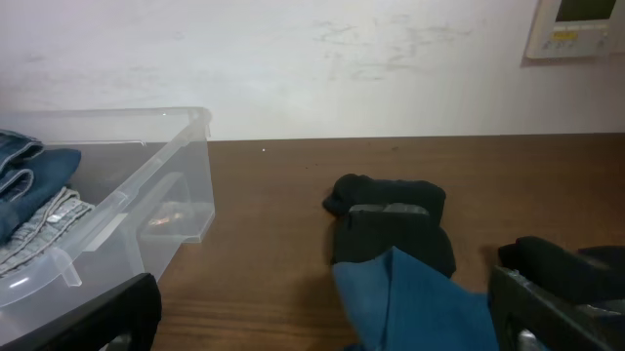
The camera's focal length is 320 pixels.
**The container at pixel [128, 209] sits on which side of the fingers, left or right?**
left

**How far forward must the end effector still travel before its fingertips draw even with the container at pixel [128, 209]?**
approx. 125 millimeters

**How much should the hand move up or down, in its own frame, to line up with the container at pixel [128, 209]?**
down by 47 millimeters

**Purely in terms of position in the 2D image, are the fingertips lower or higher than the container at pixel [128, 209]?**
lower

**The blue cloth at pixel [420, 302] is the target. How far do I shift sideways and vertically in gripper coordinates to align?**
right by 71 millimeters / down by 88 millimeters

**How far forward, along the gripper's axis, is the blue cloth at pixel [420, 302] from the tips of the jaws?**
approx. 79 millimeters

